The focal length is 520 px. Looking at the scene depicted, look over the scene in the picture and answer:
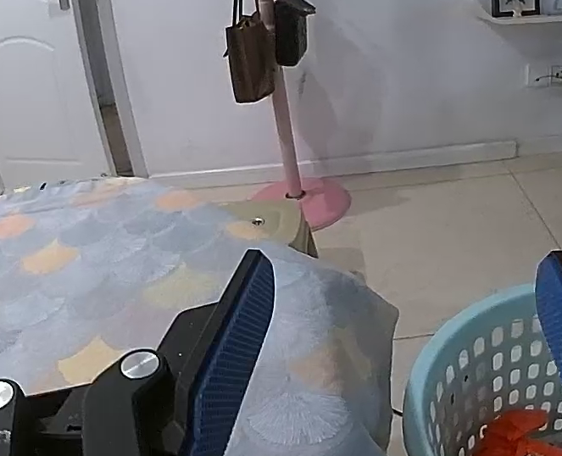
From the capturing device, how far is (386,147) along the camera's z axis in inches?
76.64

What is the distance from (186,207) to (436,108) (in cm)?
157.4

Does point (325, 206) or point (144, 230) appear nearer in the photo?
point (144, 230)

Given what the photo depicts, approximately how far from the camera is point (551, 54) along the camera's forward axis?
1.663 m

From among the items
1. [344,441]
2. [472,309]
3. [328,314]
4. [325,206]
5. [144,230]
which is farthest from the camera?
[325,206]

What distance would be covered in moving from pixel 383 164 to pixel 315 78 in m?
0.425

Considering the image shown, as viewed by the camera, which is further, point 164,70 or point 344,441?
point 164,70

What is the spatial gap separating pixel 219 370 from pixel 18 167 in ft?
7.995

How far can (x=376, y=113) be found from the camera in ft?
6.171

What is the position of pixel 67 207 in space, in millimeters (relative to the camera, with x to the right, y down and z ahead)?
(-219, -13, 501)

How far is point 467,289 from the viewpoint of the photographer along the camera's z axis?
1348 mm

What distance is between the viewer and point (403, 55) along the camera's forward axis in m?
1.752

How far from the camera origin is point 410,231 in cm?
162.9

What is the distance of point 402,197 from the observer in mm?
1813

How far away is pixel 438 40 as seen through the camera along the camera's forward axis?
5.588ft

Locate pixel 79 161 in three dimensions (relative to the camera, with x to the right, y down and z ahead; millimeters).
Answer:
(-850, -239, 2058)

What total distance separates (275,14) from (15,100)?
1.240 m

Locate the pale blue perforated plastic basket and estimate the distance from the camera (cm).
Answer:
[478, 364], 41.3 cm
